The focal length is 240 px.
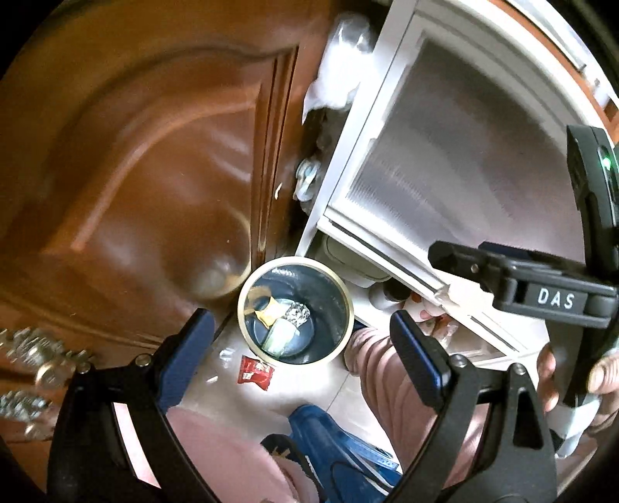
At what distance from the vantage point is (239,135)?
183 millimetres

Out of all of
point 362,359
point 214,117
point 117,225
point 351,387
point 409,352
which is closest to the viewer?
point 409,352

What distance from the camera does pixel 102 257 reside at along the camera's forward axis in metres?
0.115

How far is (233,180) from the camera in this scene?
0.222 m

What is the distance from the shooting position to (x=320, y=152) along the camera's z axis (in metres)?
0.375

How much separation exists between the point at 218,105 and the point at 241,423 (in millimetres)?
751

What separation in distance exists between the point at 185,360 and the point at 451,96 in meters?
0.275

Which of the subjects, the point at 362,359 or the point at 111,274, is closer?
the point at 111,274

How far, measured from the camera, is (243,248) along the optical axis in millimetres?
369

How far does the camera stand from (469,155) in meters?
0.192

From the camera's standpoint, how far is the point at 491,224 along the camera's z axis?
0.745ft

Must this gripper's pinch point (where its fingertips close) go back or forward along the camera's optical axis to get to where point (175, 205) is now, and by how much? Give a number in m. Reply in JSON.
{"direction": "forward", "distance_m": 0.033}

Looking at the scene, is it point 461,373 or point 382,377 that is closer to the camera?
point 461,373

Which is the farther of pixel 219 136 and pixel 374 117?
pixel 374 117

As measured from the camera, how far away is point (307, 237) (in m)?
0.464

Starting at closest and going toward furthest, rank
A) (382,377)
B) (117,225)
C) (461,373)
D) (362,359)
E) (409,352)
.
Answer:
(461,373), (409,352), (117,225), (382,377), (362,359)

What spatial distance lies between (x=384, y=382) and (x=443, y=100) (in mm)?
499

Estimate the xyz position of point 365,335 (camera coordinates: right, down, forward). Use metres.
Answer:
(0.169, 0.260, 0.603)

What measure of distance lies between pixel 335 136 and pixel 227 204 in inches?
7.67

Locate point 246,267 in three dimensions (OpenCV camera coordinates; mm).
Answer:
(-114, 53, 458)

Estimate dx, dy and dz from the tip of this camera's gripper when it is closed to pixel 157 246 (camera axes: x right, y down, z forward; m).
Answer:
(-0.122, -0.031, 0.040)

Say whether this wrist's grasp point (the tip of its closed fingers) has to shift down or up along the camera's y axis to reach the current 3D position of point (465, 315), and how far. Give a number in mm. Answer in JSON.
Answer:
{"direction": "down", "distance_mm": 98}

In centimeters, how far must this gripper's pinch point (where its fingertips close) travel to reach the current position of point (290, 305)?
57.3

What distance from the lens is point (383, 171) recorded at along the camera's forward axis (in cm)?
27.5

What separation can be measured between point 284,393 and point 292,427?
11.2 centimetres

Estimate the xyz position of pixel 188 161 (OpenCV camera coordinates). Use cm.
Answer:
(-8.3, -5.7, 14.9)

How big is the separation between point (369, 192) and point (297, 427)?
61.1cm
